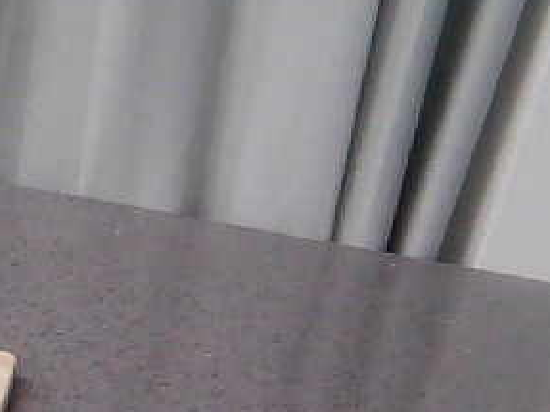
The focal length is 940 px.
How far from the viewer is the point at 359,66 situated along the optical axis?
2.600ft

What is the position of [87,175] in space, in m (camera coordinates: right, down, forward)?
(-0.166, -0.027, 0.820)

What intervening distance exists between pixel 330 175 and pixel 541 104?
0.181m

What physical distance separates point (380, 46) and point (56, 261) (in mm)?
323

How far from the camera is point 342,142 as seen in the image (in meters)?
0.814

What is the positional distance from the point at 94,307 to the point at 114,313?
0.014 m

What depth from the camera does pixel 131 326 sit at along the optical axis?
625 millimetres

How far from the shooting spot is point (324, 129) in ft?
2.654

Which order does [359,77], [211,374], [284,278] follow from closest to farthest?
[211,374], [284,278], [359,77]

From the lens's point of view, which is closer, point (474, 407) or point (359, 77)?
point (474, 407)

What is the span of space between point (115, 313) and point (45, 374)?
98 mm

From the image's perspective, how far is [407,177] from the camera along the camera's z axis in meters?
0.861

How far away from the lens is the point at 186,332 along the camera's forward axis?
0.633m

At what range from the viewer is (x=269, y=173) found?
0.831 m

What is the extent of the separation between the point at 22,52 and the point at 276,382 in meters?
0.394

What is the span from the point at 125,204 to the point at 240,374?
0.283 m

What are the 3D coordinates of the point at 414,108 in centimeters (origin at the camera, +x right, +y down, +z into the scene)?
(11.8, -8.3, 81.7)

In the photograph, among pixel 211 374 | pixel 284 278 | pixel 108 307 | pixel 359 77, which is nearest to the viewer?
pixel 211 374

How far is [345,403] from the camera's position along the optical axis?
0.593 m

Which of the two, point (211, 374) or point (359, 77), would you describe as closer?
point (211, 374)

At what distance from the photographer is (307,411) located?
1.880 ft

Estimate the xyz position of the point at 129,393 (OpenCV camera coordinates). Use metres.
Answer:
(-0.086, 0.111, 0.547)
